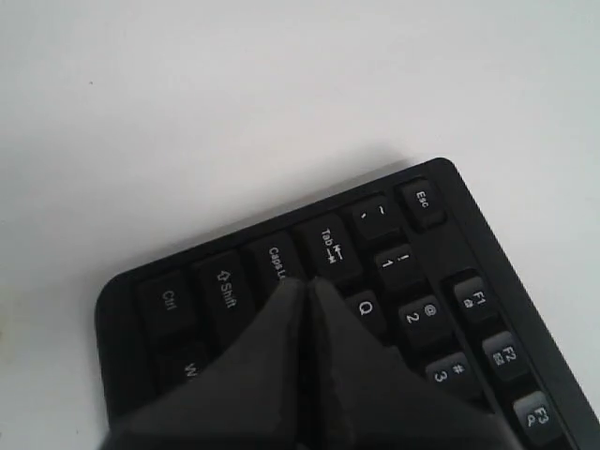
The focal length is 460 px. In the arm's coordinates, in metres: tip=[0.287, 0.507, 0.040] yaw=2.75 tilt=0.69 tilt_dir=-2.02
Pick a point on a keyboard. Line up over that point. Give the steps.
Keyboard: pixel (405, 243)
Going straight down, the gripper lands at: (294, 343)
Offset right in the picture ≈ 0.037 m
Offset up in the picture ≈ 0.033 m
Picture right, in the arm's axes = (cos(yaw), sin(yaw)) = (cos(2.75), sin(2.75)) = (-0.924, 0.382)
Picture up, in the arm's axes = (-sin(yaw), cos(yaw)) = (-0.382, -0.924)
Move = offset right · picture right + offset up · picture up = 0.037 · (-0.924, 0.382) + 0.033 · (-0.382, -0.924) = (-0.047, -0.016) m
New position = tip + move = (0.287, 0.507) + (-0.047, -0.016) = (0.240, 0.491) m
Length of the move = √((-0.047)² + (-0.016)²) = 0.050 m
Lined up before the move (within 0.02 m)? 0.050 ≥ 0.02, so no
